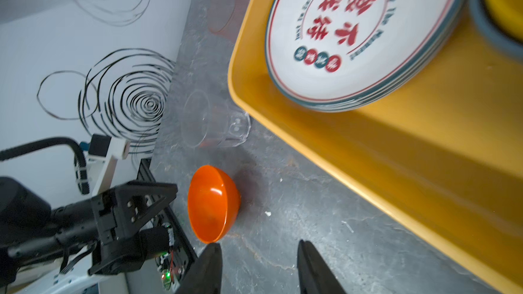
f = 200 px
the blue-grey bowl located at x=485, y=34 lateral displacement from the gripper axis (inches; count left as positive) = -6.1
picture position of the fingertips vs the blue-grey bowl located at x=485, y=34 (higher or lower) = lower
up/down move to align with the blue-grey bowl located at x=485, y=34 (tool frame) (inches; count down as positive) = -3.4
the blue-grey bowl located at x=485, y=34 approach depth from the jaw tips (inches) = 3.4
